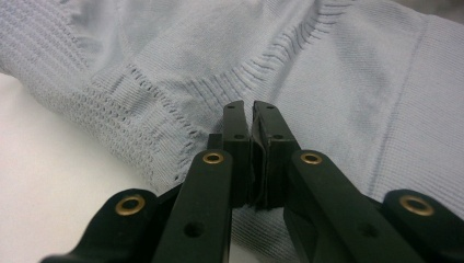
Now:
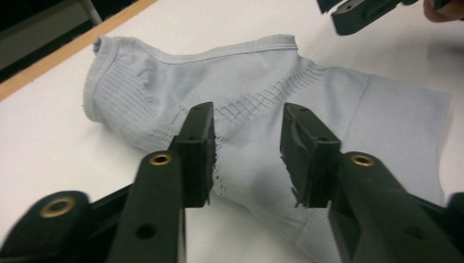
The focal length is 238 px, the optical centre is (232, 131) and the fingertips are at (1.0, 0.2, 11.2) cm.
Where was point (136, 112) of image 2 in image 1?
[53, 61]
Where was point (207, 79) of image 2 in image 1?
[179, 23]
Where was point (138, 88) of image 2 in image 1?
[61, 22]
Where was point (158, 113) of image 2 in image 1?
[94, 65]
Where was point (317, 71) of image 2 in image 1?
[343, 9]
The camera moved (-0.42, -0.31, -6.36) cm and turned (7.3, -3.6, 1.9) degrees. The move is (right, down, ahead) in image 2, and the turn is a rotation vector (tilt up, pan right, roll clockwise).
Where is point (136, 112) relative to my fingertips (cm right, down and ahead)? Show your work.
In image 1: (53, 61)
Lens distortion: small
Corrected for the turn = (53, 61) rotated by (-7.3, 3.6, -1.9) degrees = (78, 100)
Shift in x = 78 - 136 = -58 px
Pixels from centre = 78 - 232 = -154 px
Depth = (focal length · move right - pixels from centre · move ahead) / shift = (238 · (-0.42) - (-154) · (-6.36)) / (-58) = (-99.96 - 979.44) / (-58) = -1079.4 / (-58) = 18.6 cm
Right of the camera = (x - centre x) · depth / focal length = (136 - 232) · 18.6 / 238 = -7.5 cm
Down from the camera = (y - centre y) · depth / focal length = (112 - 131) · 18.6 / 238 = -1.5 cm
Offset = (right, down, depth) - fingertips = (-7.5, -1.5, 18.6) - (1.0, 0.2, 11.2) = (-8.5, -1.7, 7.4) cm
Between the fingers? no
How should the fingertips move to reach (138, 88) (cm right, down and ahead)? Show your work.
In image 1: (61, 22)
Lens distortion: small
Corrected for the turn = (61, 22) rotated by (-7.3, 3.6, -1.9) degrees = (87, 65)
Shift in x = 87 - 138 = -51 px
Pixels from centre = 87 - 232 = -145 px
Depth = (focal length · move right - pixels from centre · move ahead) / shift = (238 · (-0.42) - (-145) · (-6.36)) / (-51) = (-99.96 - 922.2) / (-51) = -1022.16 / (-51) = 20.0 cm
Right of the camera = (x - centre x) · depth / focal length = (138 - 232) · 20.0 / 238 = -7.9 cm
Down from the camera = (y - centre y) · depth / focal length = (88 - 131) · 20.0 / 238 = -3.6 cm
Offset = (right, down, depth) - fingertips = (-7.9, -3.6, 20.0) - (1.0, 0.2, 11.2) = (-8.9, -3.8, 8.8) cm
Between the fingers? no
